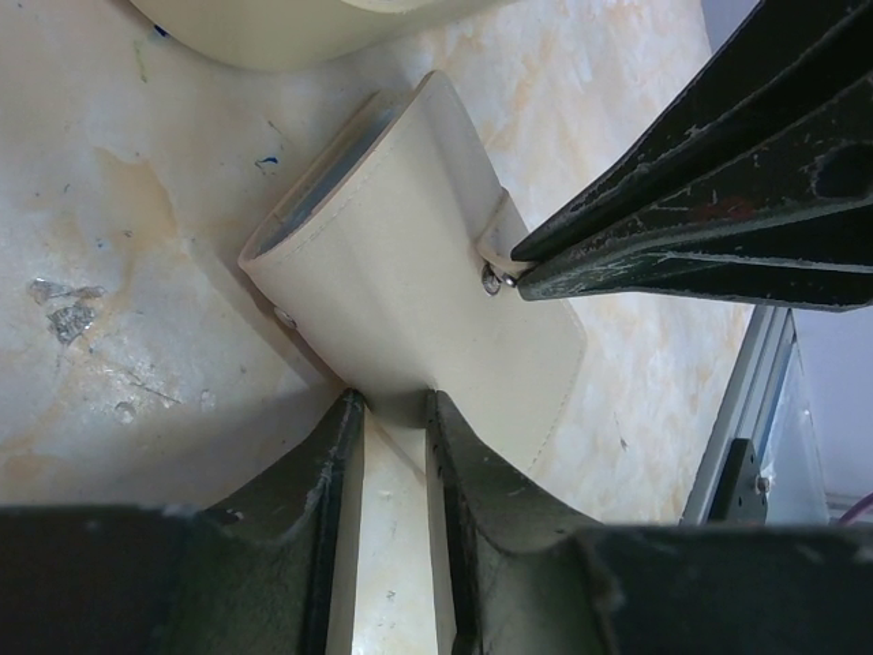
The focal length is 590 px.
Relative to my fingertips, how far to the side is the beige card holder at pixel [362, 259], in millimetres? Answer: left 7
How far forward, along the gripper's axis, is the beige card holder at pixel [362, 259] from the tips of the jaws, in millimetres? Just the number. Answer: 12
